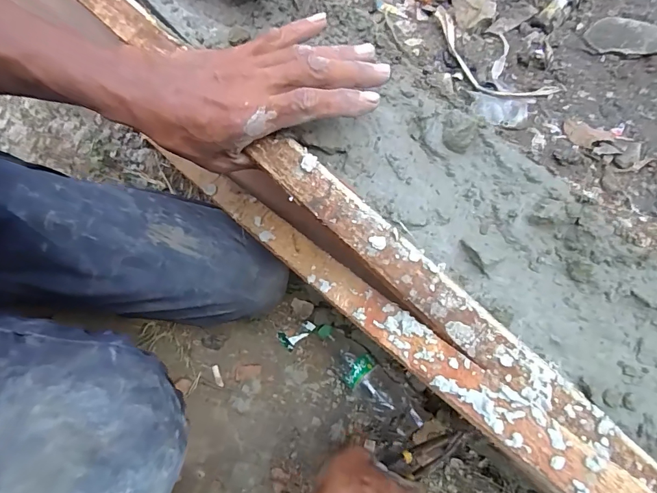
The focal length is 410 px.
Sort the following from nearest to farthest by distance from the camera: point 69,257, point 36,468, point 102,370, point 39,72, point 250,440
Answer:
point 36,468, point 102,370, point 39,72, point 69,257, point 250,440

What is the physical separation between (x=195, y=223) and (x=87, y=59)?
0.233 metres

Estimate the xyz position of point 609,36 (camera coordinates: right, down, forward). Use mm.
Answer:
(449, -336, 659)

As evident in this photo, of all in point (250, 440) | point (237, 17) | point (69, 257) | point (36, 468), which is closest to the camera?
point (36, 468)

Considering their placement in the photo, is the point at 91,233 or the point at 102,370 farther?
the point at 91,233

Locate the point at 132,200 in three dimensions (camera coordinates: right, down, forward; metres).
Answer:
(-0.231, -0.054, 0.485)

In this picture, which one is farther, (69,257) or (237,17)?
(69,257)

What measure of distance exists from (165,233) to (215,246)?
0.193 ft

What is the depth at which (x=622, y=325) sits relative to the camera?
315 mm

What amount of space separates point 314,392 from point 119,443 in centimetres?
40.3

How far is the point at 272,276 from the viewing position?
539 mm

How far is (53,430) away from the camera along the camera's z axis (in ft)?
0.692

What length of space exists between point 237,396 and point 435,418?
0.292m

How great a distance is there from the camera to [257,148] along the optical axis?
1.078 feet

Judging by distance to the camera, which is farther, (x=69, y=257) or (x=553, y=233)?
(x=69, y=257)

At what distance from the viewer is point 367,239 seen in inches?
11.97

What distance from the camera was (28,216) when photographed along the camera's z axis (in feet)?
1.389

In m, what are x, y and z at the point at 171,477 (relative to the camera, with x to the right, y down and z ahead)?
(-0.095, 0.140, 0.250)

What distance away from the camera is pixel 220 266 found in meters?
0.506

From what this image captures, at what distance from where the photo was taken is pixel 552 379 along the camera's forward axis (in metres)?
0.273

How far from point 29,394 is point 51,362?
2.0 centimetres

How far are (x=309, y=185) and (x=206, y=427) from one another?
0.427m

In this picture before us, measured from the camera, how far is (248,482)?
1.808 ft
